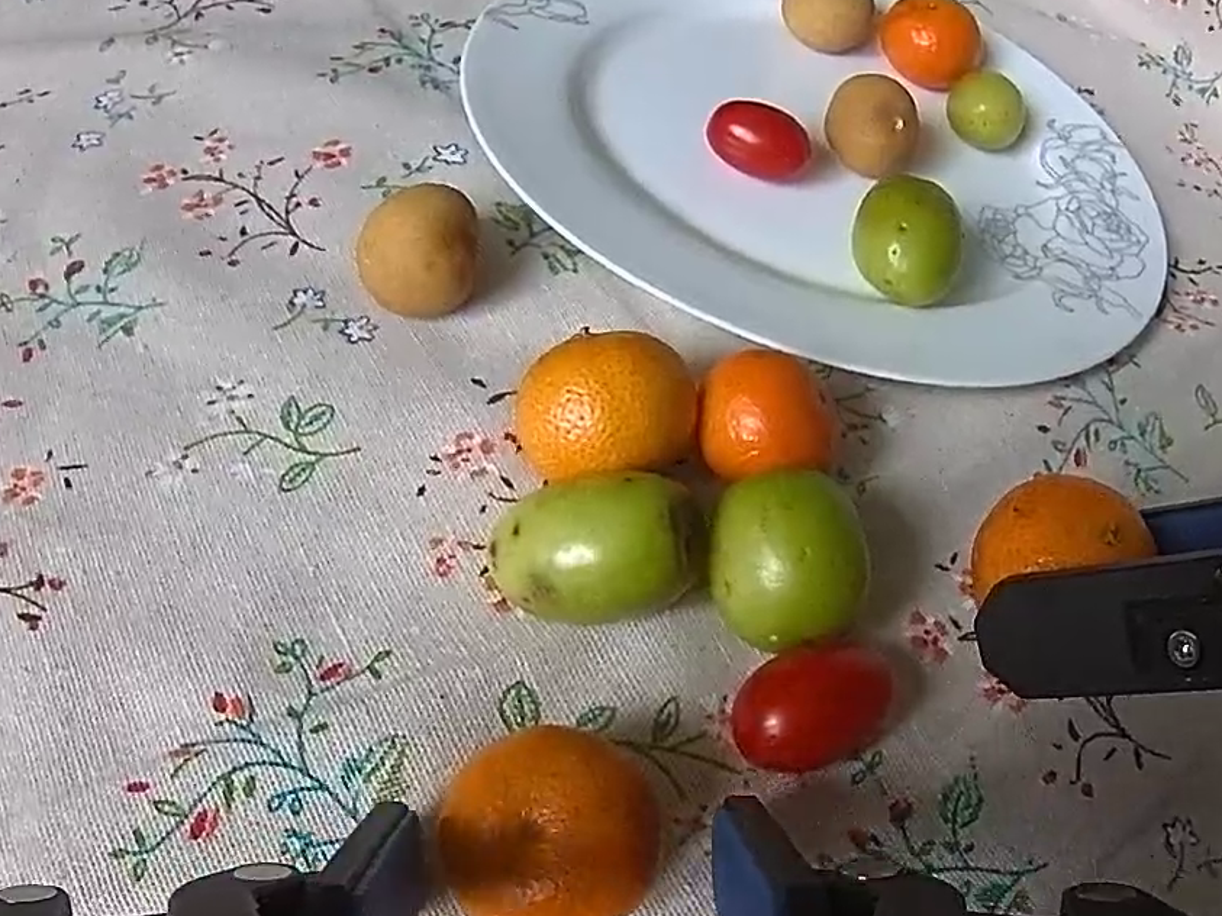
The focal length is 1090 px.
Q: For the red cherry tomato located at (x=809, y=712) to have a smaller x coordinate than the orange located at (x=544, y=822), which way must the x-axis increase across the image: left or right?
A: left
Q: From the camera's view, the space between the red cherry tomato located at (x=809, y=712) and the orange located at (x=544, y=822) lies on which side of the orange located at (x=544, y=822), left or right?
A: right
